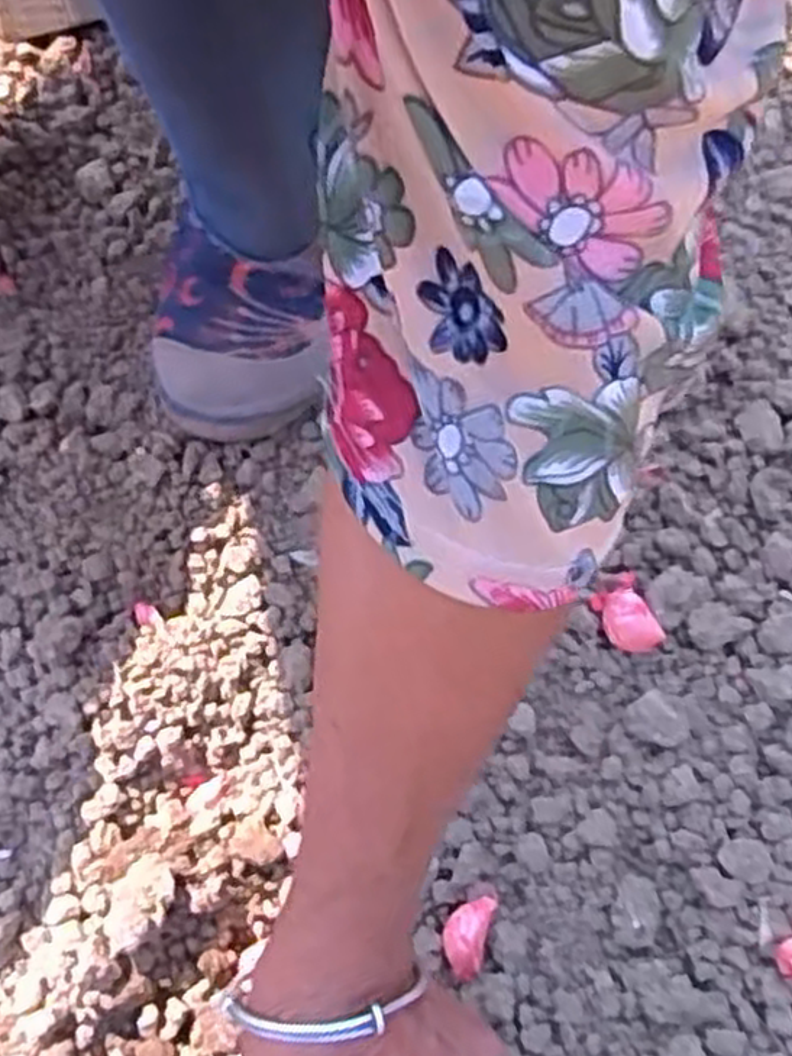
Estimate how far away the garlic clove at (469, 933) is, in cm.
40.7
